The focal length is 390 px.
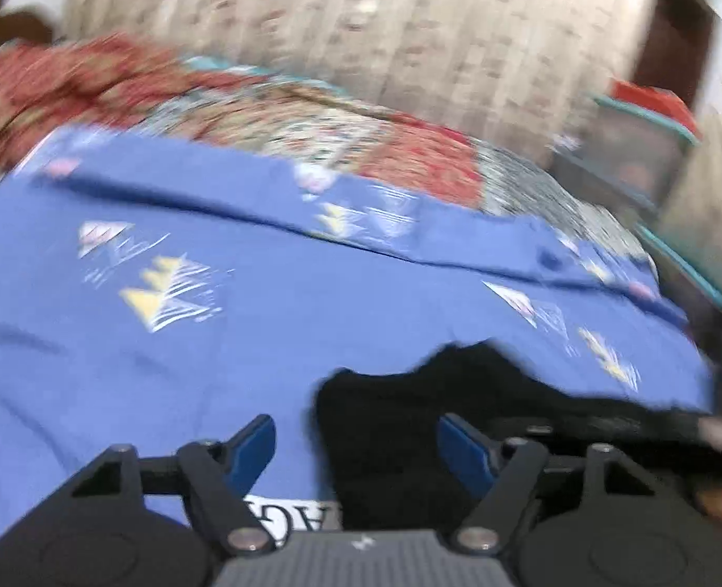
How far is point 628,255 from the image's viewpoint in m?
0.82

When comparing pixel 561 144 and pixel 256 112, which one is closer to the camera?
pixel 256 112

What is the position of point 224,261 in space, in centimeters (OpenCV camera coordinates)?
(-15.5, -3.8, 42.6)

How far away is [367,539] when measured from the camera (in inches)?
2.22

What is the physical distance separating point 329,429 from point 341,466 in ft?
0.10

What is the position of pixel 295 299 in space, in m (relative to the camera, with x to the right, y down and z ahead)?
(-0.068, 0.006, 0.402)

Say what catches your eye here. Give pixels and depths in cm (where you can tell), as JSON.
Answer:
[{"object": "blue patterned bedsheet", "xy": [196, 349], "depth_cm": 29.7}, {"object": "black pants", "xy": [405, 406]}]

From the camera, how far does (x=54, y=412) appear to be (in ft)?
0.66

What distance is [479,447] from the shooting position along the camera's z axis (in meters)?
0.10

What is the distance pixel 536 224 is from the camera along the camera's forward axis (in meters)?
0.71

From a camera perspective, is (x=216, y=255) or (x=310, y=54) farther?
(x=310, y=54)

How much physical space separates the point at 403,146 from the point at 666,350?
0.68m

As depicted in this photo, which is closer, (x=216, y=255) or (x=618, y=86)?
(x=216, y=255)

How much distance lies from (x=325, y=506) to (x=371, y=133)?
2.438 feet

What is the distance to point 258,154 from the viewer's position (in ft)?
2.02

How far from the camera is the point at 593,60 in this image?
47.17 inches

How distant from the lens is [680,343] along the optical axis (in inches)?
24.75

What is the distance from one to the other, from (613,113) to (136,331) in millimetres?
1624
